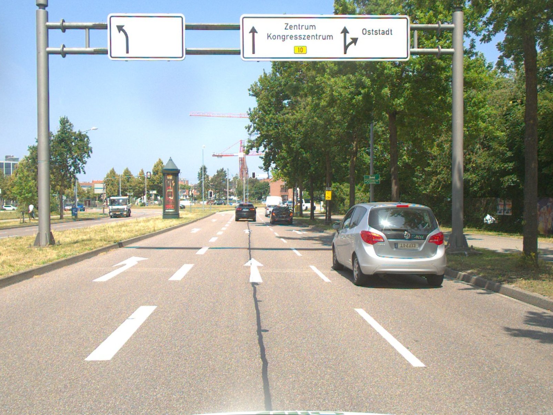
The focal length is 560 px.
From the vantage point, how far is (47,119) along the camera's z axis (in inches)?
638

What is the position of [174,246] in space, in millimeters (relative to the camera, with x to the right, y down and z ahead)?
(-3642, 1337, 19924)

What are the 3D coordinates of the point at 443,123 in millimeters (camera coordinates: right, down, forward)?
(6473, -3119, 21736)

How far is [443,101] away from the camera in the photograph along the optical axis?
19.7 meters

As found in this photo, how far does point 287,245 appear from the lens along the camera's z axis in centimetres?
2101

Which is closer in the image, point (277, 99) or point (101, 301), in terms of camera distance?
point (101, 301)

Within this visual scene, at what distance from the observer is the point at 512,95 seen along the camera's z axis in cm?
2905

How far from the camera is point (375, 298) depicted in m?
9.40

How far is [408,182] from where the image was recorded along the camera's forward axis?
1633 inches

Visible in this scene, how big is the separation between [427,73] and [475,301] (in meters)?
12.0

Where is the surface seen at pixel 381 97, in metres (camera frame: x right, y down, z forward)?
(3.56, -3.57, 19.06)

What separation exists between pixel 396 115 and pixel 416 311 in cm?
1582

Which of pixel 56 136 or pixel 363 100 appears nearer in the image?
pixel 363 100

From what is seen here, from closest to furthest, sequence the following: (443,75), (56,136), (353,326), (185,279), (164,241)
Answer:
(353,326)
(185,279)
(443,75)
(164,241)
(56,136)

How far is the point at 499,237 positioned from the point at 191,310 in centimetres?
1716

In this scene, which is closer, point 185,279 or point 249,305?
point 249,305

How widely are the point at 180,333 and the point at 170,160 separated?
45.4 m

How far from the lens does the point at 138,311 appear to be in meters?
7.94

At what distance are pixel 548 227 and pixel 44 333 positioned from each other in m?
25.4

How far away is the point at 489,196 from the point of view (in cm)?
3158

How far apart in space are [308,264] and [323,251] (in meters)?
4.07

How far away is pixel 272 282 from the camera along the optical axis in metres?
11.1

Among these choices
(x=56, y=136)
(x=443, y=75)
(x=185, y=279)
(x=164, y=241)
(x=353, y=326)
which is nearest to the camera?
(x=353, y=326)
